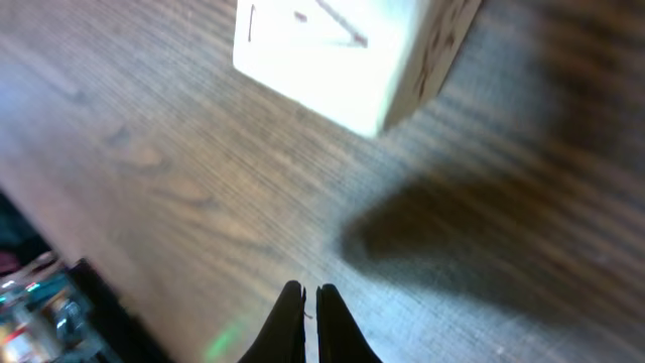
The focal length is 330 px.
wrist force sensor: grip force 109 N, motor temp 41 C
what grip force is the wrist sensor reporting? The grip force reads 109 N.
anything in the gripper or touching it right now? Nothing that I can see
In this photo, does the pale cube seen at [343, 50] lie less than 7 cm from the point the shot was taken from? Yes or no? Yes
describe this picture A blurry, tilted view of a wood-grain surface with a white-topped boxy object at the top, dark gripper tips at the bottom edge and colourful clutter in the lower left corner.
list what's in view A white-topped boxy object, a wood-grain surface, dark gripper tips, a green glow and some blurry colourful clutter.
